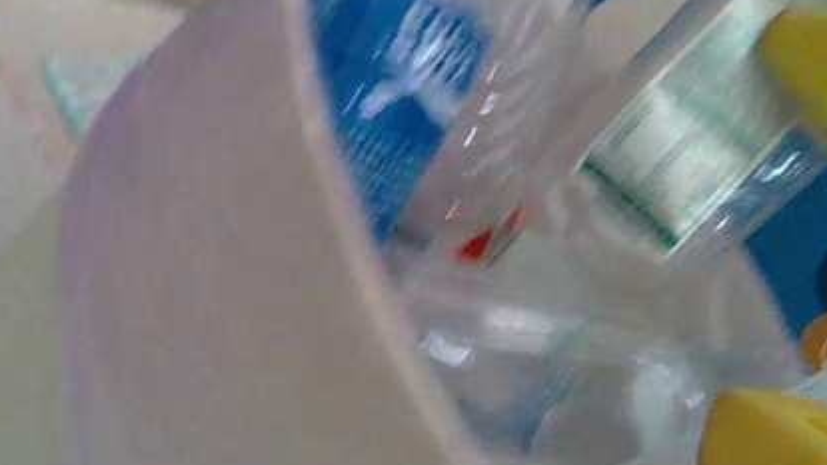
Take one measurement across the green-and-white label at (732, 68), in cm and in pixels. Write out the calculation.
Physical size ≈ 4.0 cm
Opposite edges: (698, 36), (792, 126)
Size in pixels = √((792 - 698)² + (126 - 36)²) = 130 px
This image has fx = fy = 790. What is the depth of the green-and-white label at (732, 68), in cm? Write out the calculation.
Depth = focal length × physical size / size in pixels = 790 × 4.0 / 130 = 24.3 cm
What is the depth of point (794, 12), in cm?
24.0
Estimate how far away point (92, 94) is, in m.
0.53
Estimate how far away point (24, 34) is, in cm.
52.3
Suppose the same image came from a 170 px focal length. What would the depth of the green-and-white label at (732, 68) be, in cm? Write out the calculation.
Depth = focal length × physical size / size in pixels = 170 × 4.0 / 130 = 5.2 cm
